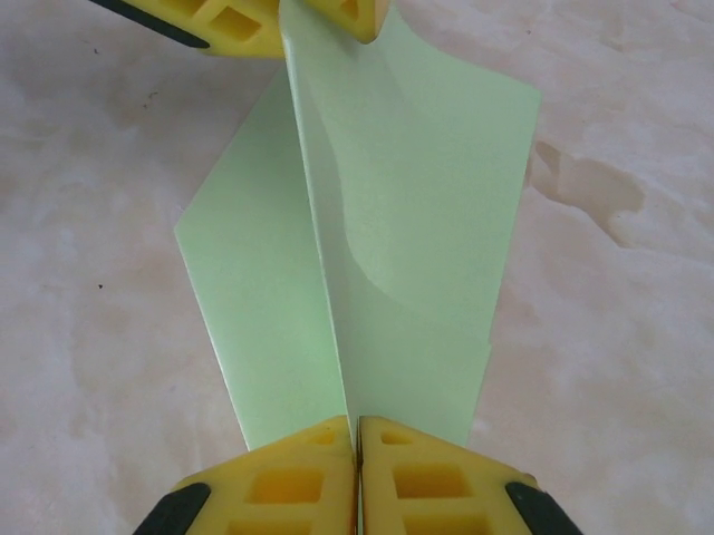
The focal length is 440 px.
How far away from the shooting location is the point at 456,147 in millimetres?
144

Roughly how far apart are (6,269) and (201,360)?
68mm

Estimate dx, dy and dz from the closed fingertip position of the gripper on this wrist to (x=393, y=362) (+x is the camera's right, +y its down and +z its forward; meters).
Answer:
(0.009, -0.012, 0.020)

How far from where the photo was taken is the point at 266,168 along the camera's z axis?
0.479 feet

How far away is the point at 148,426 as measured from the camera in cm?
11.0

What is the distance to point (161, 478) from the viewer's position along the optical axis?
4.12 inches

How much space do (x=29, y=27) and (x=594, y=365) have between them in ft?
0.792

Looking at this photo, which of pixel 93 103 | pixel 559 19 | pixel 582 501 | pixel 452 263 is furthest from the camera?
pixel 559 19

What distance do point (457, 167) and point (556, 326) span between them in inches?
2.25

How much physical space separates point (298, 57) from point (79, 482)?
0.375 feet

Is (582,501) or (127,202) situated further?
(127,202)

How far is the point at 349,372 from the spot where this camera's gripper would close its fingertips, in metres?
0.021

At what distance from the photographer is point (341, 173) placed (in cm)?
12.7

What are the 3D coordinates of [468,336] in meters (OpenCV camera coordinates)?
(0.030, 0.017, 0.120)

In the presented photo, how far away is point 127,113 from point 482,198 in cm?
12.8

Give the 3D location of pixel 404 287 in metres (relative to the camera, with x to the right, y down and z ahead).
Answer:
(0.013, 0.004, 0.123)

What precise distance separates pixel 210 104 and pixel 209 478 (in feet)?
0.445

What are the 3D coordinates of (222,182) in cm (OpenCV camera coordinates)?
(-4.4, -3.0, 14.4)

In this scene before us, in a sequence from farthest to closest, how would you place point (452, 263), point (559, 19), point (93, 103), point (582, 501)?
1. point (559, 19)
2. point (93, 103)
3. point (452, 263)
4. point (582, 501)

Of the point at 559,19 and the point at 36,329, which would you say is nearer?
the point at 36,329

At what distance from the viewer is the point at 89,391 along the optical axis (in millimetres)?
113

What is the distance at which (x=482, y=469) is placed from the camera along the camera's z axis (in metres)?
0.067

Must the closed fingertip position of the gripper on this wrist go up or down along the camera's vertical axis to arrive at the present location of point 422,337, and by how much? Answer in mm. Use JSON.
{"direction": "up", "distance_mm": 18}

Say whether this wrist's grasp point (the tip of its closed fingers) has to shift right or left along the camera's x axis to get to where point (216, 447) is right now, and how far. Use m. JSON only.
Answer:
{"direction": "left", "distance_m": 0.035}

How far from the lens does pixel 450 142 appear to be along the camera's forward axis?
0.475 feet

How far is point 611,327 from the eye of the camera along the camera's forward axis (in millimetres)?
124

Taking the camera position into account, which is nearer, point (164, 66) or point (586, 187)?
point (586, 187)
